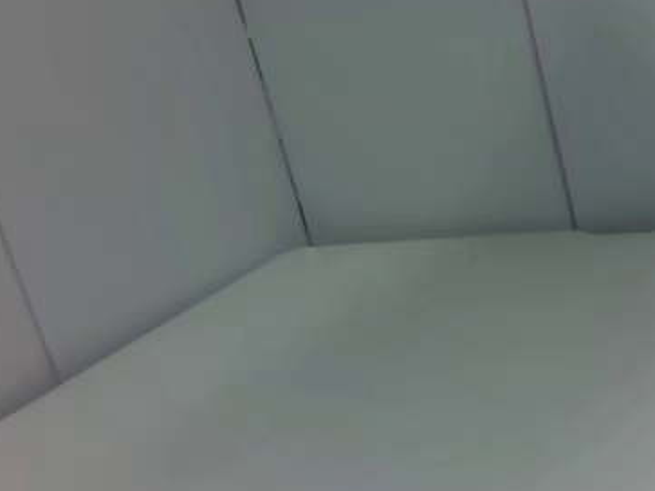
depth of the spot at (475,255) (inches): 42.9
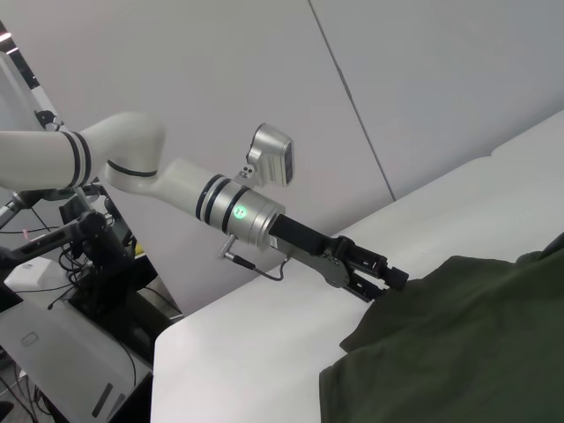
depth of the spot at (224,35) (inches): 29.5
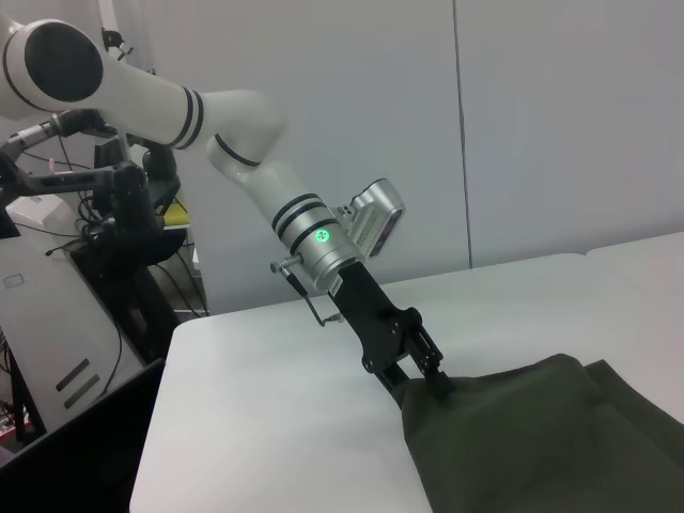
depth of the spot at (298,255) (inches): 24.8
